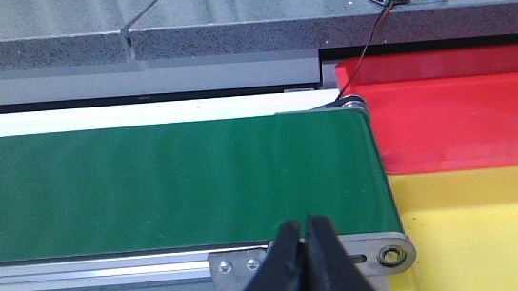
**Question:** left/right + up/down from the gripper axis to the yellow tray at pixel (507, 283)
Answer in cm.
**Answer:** 12.9 right, 13.1 down

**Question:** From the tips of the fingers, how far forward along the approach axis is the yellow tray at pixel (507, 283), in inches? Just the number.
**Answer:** 6.1

